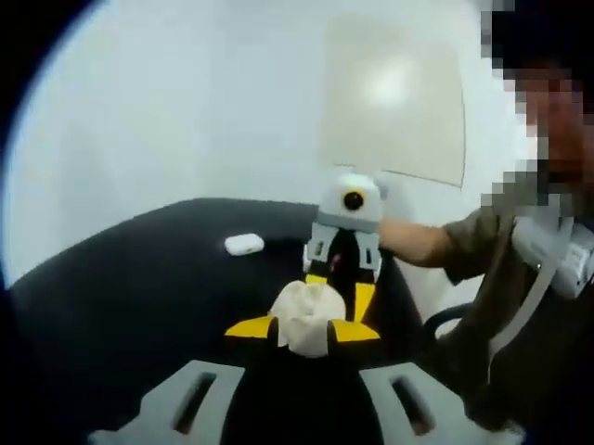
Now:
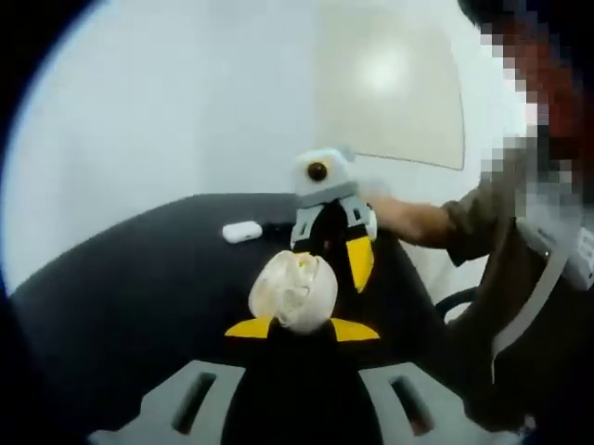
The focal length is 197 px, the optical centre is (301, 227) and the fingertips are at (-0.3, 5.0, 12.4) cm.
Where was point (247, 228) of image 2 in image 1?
[249, 241]
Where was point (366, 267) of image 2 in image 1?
[368, 301]
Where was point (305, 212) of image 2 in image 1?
[321, 230]
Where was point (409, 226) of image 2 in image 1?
[409, 249]
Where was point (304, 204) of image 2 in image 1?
[321, 220]
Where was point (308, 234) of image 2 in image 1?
[325, 256]
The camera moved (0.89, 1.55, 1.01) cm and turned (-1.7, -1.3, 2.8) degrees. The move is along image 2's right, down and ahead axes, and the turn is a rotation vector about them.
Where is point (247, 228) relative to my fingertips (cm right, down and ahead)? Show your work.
In image 1: (249, 241)
Lens distortion: small
Corrected for the turn = (249, 241) rotated by (1.7, 1.3, -2.8) degrees = (254, 237)
Shift in y = 237 - 228 = 9 px, too small to triangulate
Depth by eye ~ 28.3 cm
Right of the camera ~ -8.1 cm
Down from the camera ~ 0.2 cm
From the fingertips = (right, down, depth) - fingertips = (-8.1, 0.2, 28.3) - (-0.3, 5.0, 12.4) = (-7.8, -4.8, 15.9) cm
Between the fingers? no
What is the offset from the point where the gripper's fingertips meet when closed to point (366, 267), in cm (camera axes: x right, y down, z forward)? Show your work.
In image 1: (368, 301)
Lens distortion: too large to triangulate
Depth by eye ~ 14.2 cm
Right of the camera ~ 4.9 cm
Down from the camera ~ 3.1 cm
From the fingertips = (right, down, depth) - fingertips = (4.9, 3.1, 14.2) - (-0.3, 5.0, 12.4) = (5.2, -1.9, 1.8) cm
Between the fingers? no
